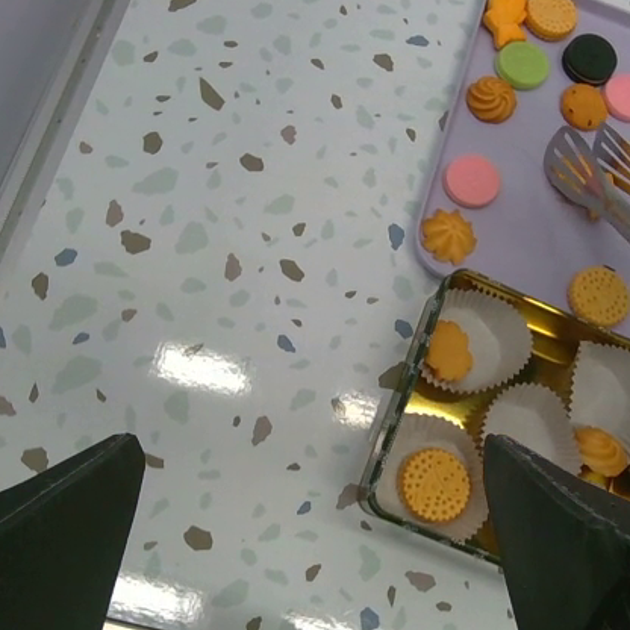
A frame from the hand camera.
After a vertical cut through the gripper's center, which piece, right or left, should I keep to hold on to the orange swirl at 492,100? right
In the camera image, if the gripper moves a little to the left, is it moving toward or away from the orange swirl? away from
Which way should the camera turn, left or right, for the lilac tray at 536,241 to leave the frame before whatever is at the centre of the current view does? left
